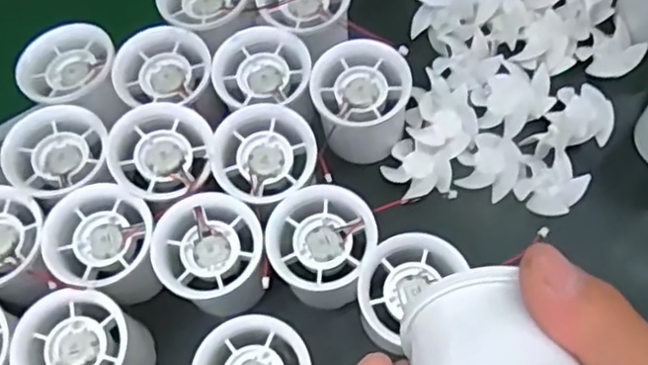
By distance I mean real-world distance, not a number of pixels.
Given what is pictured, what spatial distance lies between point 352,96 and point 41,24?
104.2 cm

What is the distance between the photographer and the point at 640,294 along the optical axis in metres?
0.379

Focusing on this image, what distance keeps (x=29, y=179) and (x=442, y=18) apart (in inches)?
10.47

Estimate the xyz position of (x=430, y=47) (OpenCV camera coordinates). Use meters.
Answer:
(0.072, -0.089, 0.431)

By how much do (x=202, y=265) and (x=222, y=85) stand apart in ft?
0.346

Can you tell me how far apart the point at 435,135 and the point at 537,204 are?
0.073 metres

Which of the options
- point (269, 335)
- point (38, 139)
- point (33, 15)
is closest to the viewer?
point (269, 335)

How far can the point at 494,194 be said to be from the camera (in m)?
0.379

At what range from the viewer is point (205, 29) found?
0.388 metres

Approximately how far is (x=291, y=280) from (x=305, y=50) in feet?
0.445

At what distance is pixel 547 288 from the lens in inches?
6.44

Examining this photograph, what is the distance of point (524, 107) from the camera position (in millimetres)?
386

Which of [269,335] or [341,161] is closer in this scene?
[269,335]

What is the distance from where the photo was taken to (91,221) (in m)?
0.347

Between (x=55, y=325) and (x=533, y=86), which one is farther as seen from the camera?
(x=533, y=86)

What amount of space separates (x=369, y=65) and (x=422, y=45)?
0.243ft

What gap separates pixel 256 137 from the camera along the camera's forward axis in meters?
0.359

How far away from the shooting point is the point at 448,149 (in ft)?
1.253

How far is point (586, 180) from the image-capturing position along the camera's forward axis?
366 mm

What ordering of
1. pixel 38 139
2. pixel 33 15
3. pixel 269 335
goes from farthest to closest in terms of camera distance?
pixel 33 15, pixel 38 139, pixel 269 335

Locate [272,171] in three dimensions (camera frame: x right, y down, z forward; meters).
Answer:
(-0.028, -0.006, 0.355)

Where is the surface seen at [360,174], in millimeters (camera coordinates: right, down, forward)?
(23, -5, 398)
